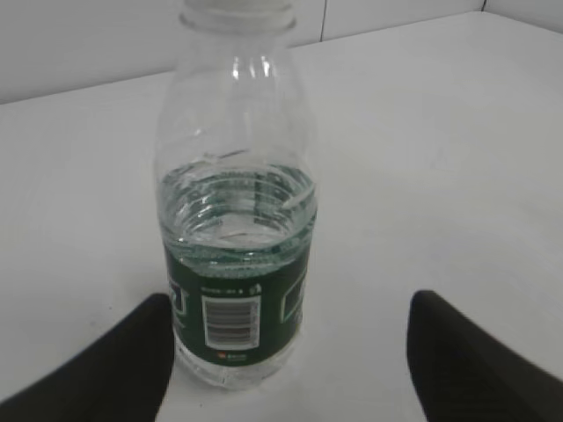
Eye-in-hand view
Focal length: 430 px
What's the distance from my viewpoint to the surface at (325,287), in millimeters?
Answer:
247 millimeters
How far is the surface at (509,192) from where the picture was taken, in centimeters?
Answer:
33.1 centimeters
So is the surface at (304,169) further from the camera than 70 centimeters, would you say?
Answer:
no
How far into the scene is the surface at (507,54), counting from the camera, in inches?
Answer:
23.1 inches
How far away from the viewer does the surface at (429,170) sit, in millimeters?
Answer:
349 millimeters
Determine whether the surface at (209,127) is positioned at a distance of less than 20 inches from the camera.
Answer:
yes
